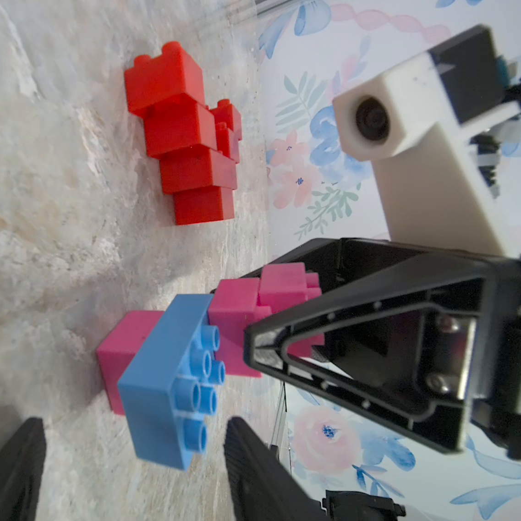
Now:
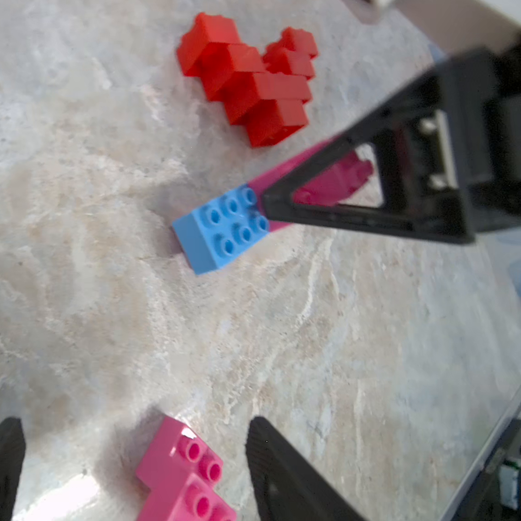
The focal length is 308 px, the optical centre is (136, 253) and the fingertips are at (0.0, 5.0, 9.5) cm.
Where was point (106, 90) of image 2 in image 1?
[26, 97]
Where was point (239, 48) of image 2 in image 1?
[203, 112]
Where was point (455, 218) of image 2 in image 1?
[444, 425]
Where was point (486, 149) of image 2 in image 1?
[492, 369]
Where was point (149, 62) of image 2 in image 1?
[92, 73]
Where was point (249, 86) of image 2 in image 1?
[202, 162]
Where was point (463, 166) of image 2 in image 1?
[474, 380]
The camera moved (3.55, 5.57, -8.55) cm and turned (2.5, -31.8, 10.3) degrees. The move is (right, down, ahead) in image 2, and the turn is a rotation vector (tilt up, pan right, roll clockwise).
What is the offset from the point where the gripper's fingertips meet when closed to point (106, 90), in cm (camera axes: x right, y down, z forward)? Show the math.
Same point in image 1: (26, 97)
Lens distortion: small
Corrected for the turn = (26, 97) rotated by (-2.5, 31.8, -10.3) degrees = (179, 127)
Shift in x = 179 - 106 = 73 px
Pixels from centre = 179 - 136 = 43 px
Depth = (focal length * move right - pixels from centre * move ahead) / shift = (308 * 3.55 - 43 * (-8.55)) / 73 = (1093.4 - (-367.65)) / 73 = 1461.05 / 73 = 20.0 cm
Right of the camera ≈ -2.0 cm
Down from the camera ≈ -10.0 cm
From the fingertips = (right, down, depth) - fingertips = (-2.0, -10.0, 20.0) - (0.0, 5.0, 9.5) = (-2.0, -15.0, 10.5) cm
Would closing now pinch that exact spot? no
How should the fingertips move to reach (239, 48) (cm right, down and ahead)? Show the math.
Same point in image 1: (203, 112)
Lens distortion: small
Corrected for the turn = (203, 112) rotated by (-2.5, 31.8, -10.3) degrees = (388, 56)
Shift in x = 388 - 239 = 149 px
Pixels from centre = 388 - 136 = 252 px
Depth = (focal length * move right - pixels from centre * move ahead) / shift = (308 * 3.55 - 252 * (-8.55)) / 149 = (1093.4 - (-2154.6)) / 149 = 3248 / 149 = 21.8 cm
Right of the camera ≈ 7.3 cm
Down from the camera ≈ -13.7 cm
From the fingertips = (right, down, depth) - fingertips = (7.3, -13.7, 21.8) - (0.0, 5.0, 9.5) = (7.3, -18.7, 12.3) cm
Would closing now pinch that exact spot? no
